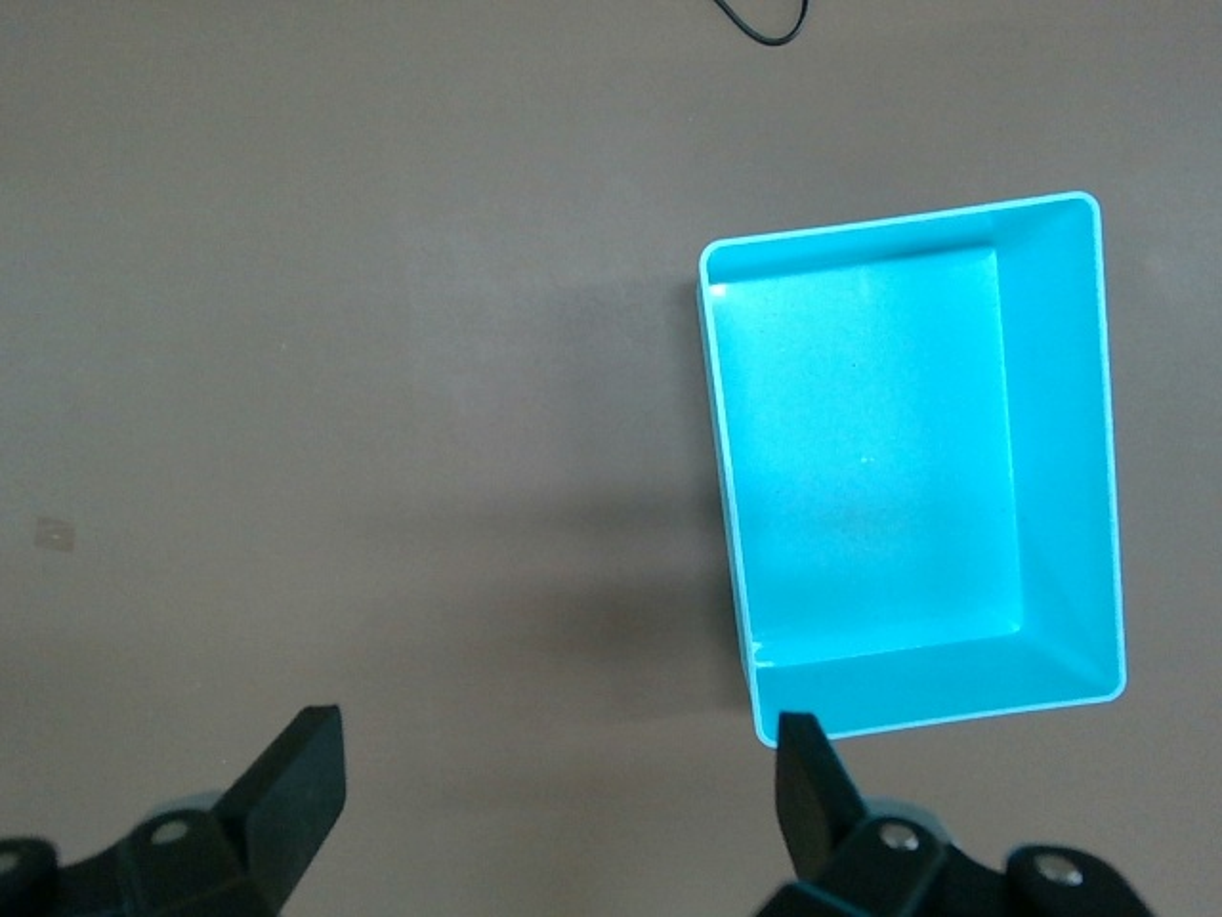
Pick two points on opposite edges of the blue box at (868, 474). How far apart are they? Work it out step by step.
Physical span ≈ 24.6 cm
Opposite edges: (722, 492), (1112, 446)
Span in the image = sqrt((1112 - 722)^2 + (492 - 446)^2) = 393 px
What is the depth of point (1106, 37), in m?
0.52
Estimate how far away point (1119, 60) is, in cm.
52.4
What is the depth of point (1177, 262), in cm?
53.8
